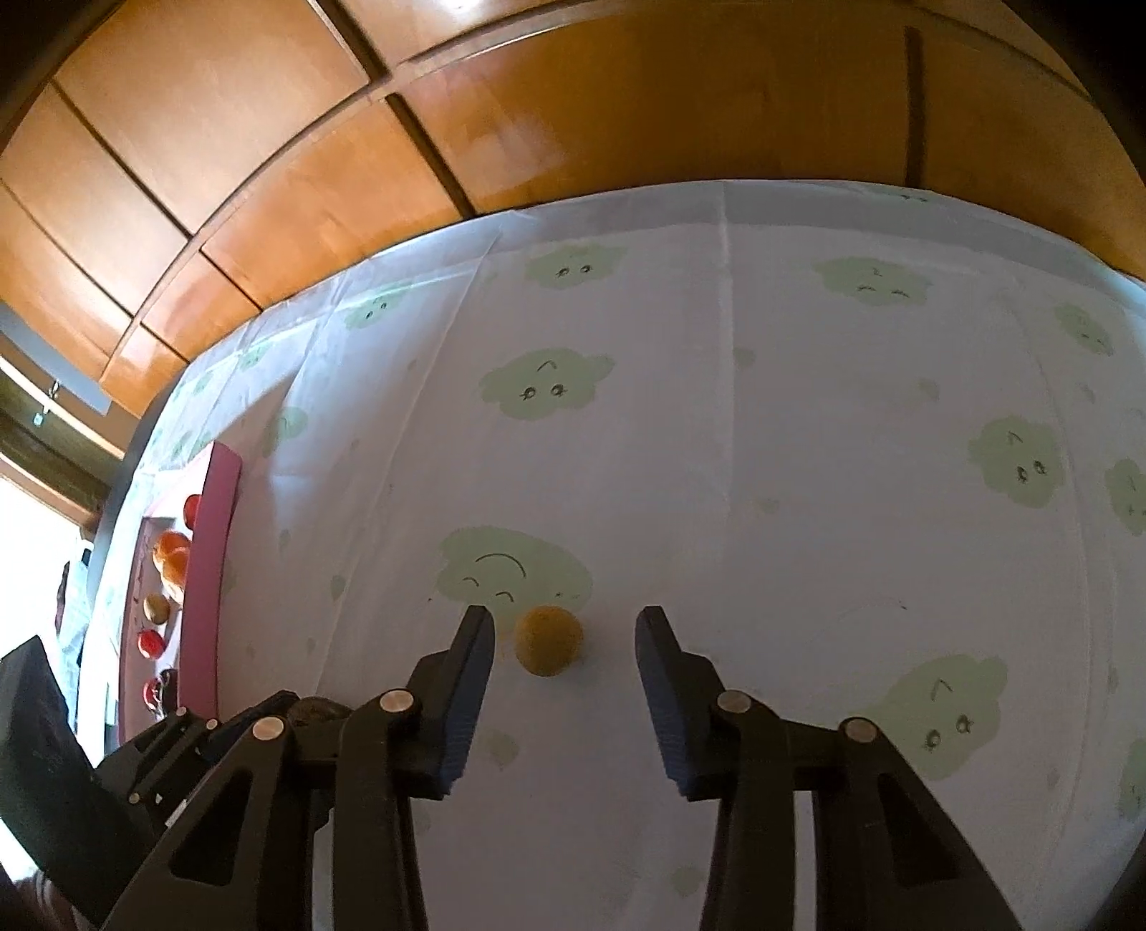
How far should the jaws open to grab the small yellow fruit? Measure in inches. 0.9 inches wide.
